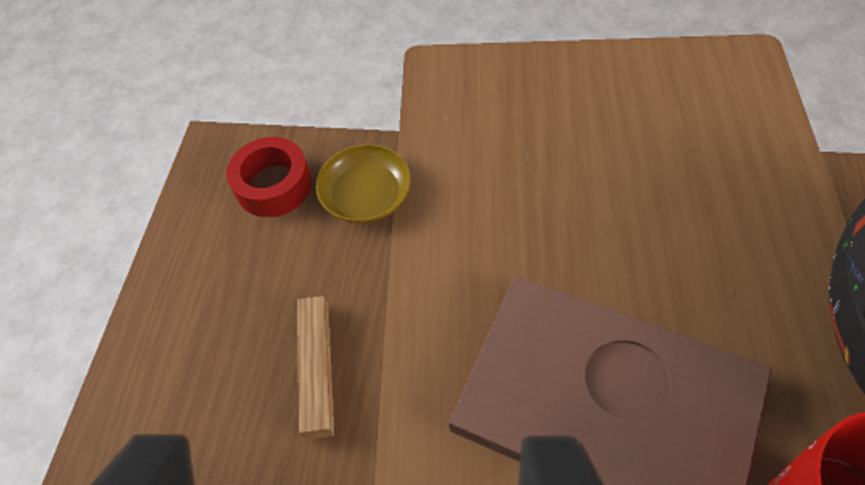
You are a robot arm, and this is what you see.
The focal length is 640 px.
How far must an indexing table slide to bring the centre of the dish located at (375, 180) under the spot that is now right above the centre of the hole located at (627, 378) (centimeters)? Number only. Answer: 19
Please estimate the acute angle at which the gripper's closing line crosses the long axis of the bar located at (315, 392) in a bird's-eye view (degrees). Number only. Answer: 83
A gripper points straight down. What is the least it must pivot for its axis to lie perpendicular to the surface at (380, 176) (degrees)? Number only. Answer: 1
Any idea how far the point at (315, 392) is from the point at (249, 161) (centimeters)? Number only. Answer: 16
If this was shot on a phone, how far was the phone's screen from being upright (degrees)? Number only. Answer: 58
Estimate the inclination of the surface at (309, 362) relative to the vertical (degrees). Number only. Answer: 90
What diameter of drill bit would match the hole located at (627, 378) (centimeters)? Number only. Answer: 4
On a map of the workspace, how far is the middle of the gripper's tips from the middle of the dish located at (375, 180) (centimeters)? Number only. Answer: 23
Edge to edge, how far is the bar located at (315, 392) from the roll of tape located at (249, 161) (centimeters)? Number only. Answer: 7
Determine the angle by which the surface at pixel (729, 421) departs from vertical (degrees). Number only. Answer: 90
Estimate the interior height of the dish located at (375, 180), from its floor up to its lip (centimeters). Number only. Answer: 1
